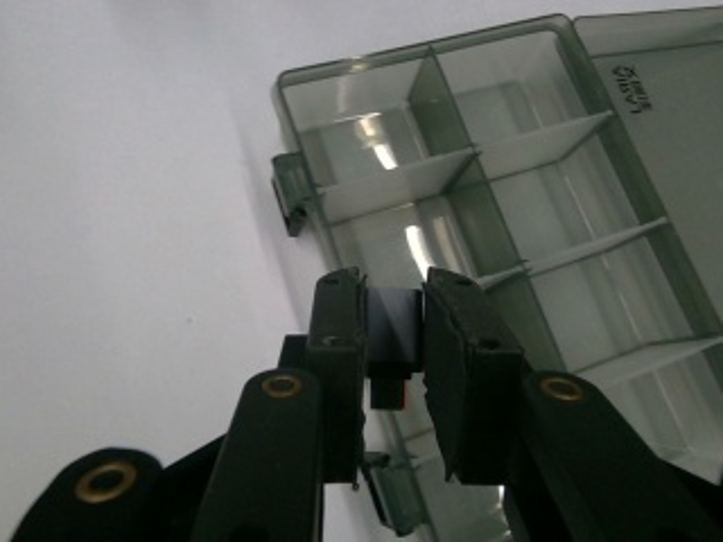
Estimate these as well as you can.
Which has the larger depth value, the small black block at column 392, row 328 or the point at column 333, row 154?
Answer:
The point at column 333, row 154
how about the point at column 242, row 125, is it farther than 100 millimetres from the camera
Answer:
Yes
Which object, the point at column 466, row 355 or the point at column 197, row 44, has more distance to the camera?
Answer:
The point at column 197, row 44
How much distance separates the camera from the point at column 611, row 290 (millimeters)?
Answer:
227 millimetres
How far into the scene is the point at column 685, row 310, counting from the camera (millimeters)?
Answer:
199 millimetres
